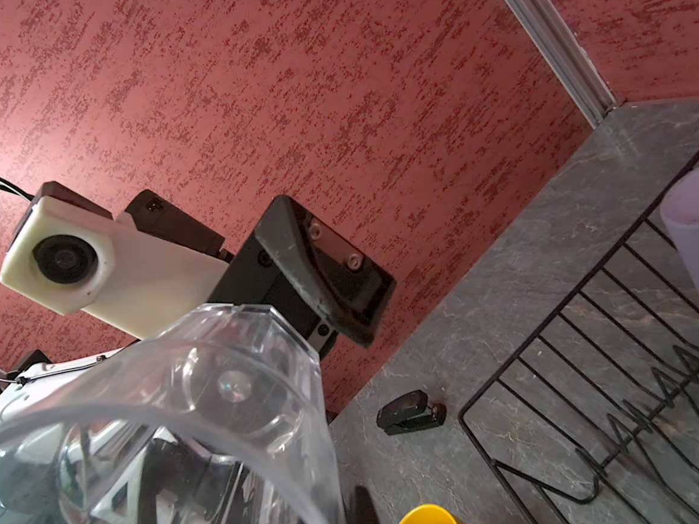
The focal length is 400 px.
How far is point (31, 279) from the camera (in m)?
0.152
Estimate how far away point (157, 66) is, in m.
0.598
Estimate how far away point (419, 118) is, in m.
0.678
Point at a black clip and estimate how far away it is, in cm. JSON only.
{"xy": [411, 413], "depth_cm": 54.8}
